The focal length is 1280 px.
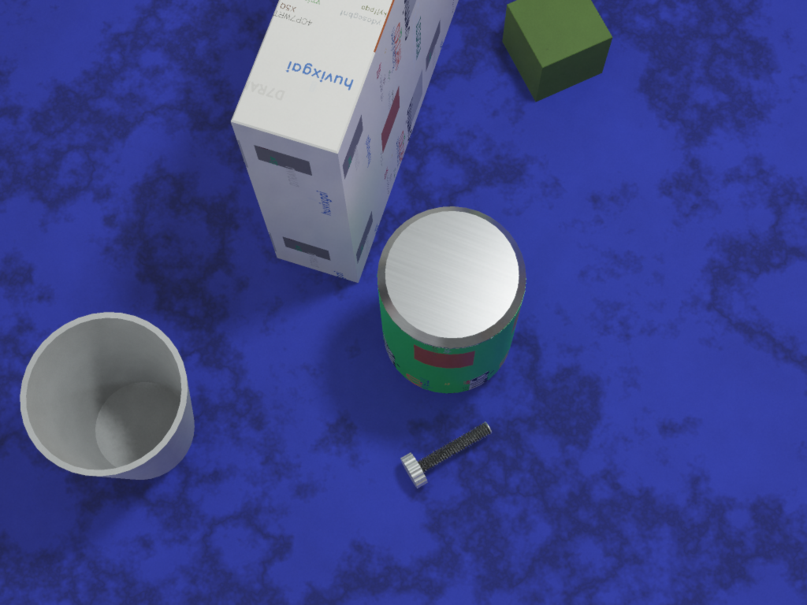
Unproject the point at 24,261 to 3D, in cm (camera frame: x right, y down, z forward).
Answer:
(-22.4, -2.4, 75.1)

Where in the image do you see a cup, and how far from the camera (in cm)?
[109, 399], 72.3 cm

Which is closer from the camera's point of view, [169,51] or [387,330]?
[387,330]

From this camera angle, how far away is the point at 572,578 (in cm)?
69.4

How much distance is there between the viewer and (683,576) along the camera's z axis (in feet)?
2.28

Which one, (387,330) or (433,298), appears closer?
(433,298)

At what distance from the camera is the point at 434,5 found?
0.71 metres

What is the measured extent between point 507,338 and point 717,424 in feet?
0.47

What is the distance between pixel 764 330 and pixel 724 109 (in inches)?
5.48

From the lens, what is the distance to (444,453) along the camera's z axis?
2.305 ft

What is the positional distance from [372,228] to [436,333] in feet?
0.43

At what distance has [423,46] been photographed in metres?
0.71

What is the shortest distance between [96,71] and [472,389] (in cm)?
30.5

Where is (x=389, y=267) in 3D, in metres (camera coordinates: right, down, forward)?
(-0.007, -0.017, 0.631)

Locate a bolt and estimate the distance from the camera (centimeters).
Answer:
(441,454), 70.2 centimeters

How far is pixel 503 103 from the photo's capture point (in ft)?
2.55

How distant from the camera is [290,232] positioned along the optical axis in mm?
694

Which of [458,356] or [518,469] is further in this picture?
[518,469]

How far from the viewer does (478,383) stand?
0.71m
